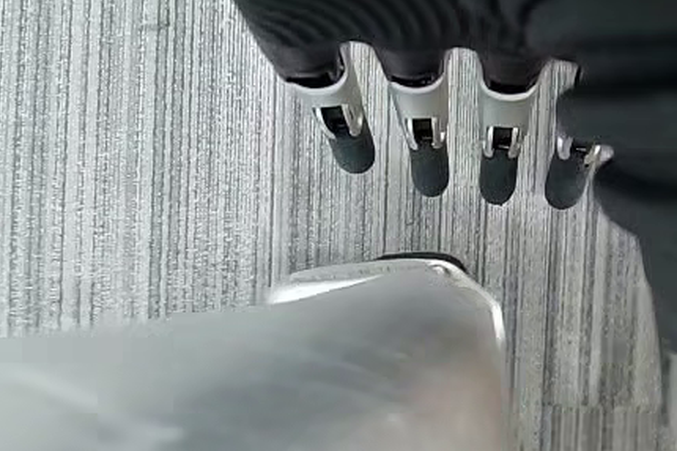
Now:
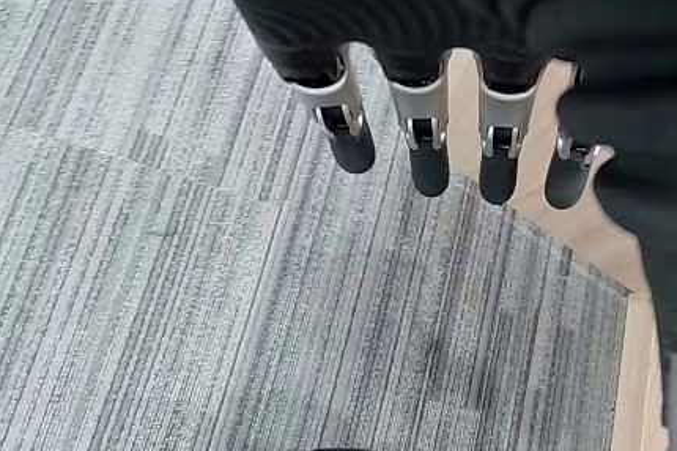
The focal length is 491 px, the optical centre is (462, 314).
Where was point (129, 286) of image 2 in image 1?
[136, 95]
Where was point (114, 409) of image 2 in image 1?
[162, 233]
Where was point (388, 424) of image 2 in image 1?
[452, 217]
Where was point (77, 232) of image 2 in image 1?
[63, 40]
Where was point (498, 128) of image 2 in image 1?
on the gripper
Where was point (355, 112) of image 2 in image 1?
on the gripper
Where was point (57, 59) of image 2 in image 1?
out of view
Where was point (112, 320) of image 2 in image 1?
[130, 137]
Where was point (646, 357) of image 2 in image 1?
out of view
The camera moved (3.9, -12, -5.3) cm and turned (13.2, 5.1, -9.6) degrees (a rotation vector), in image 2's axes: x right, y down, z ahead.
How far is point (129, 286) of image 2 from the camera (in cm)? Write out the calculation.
Match in image 1: (136, 95)
Lens distortion: small
With the camera's turn undone = (136, 95) rotated by (-13.2, -5.1, 9.6) degrees = (133, 159)
Shift in y = 159 - 286 = -127 px
Pixels from centre = 159 - 314 = -155 px
Depth = (focal length × move down - pixels from centre × move ahead) / shift = (491 × (-12) - (-155) × (-5.3)) / (-127) = (-5892 - 821.5) / (-127) = -6713.5 / (-127) = 52.9 cm
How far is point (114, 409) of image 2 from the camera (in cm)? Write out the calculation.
Match in image 1: (162, 233)
Lens distortion: small
With the camera's turn undone = (162, 233) rotated by (-13.2, -5.1, 9.6) degrees = (116, 291)
Shift in y = 291 - 409 = -118 px
Pixels from centre = 291 - 314 = -23 px
Depth = (focal length × move down - pixels from centre × move ahead) / shift = (491 × (-12) - (-23) × (-5.3)) / (-118) = (-5892 - 121.9) / (-118) = -6013.9 / (-118) = 51.0 cm
